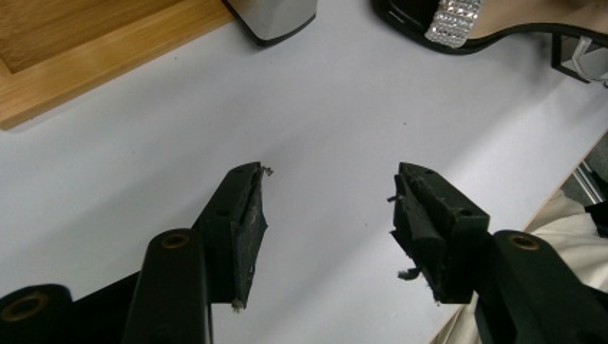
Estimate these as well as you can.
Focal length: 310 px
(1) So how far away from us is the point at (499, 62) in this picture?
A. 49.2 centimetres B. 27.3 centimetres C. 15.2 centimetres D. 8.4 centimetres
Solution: B. 27.3 centimetres
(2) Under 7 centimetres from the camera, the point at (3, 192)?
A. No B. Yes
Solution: A. No
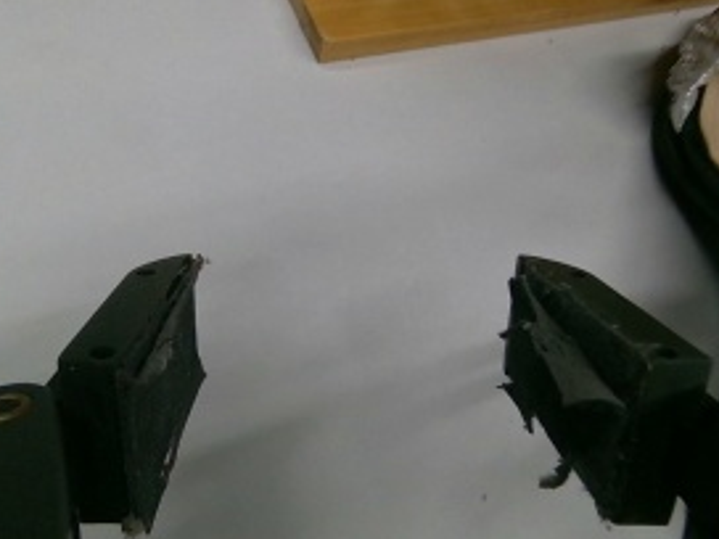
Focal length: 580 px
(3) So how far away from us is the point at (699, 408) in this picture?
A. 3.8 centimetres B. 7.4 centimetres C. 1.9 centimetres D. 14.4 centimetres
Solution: B. 7.4 centimetres
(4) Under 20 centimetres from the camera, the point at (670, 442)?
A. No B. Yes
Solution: B. Yes
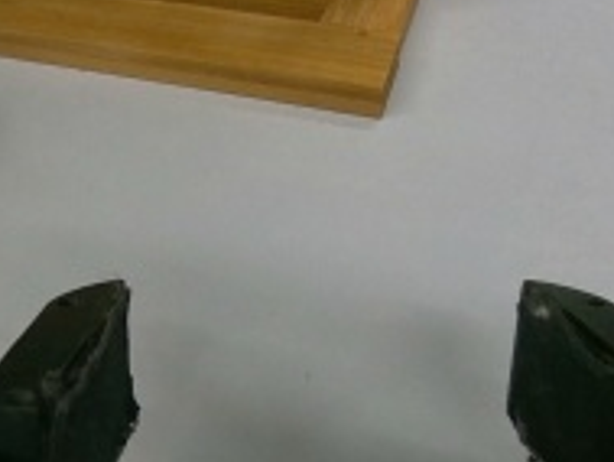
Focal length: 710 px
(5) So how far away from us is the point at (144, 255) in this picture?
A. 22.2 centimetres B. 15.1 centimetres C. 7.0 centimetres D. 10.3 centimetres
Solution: B. 15.1 centimetres
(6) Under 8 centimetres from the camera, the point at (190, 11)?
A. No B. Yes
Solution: A. No
